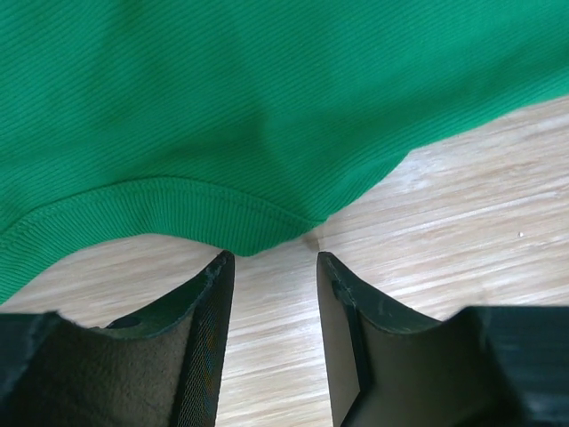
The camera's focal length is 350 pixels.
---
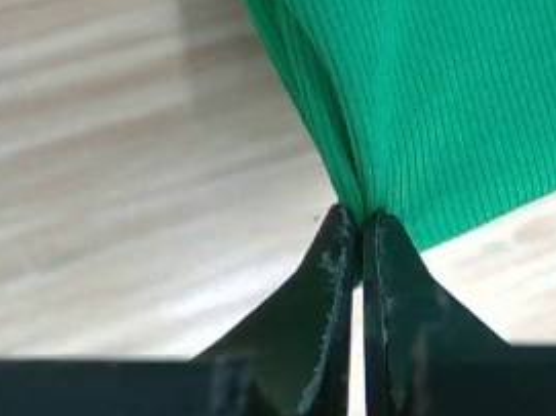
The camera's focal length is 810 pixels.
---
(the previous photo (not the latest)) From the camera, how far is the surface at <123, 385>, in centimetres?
4.8
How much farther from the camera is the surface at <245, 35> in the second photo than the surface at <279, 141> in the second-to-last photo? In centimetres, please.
3.8
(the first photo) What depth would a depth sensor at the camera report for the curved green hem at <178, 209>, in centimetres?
13.1
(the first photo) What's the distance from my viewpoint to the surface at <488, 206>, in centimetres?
15.5
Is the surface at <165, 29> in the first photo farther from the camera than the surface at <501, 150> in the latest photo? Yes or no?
No
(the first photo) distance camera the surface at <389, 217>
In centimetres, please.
15.2
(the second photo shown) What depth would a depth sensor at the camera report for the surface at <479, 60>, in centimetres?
14.5
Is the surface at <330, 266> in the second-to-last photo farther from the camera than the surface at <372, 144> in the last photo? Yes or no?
No
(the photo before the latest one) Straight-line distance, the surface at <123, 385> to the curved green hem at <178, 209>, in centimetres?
8.8
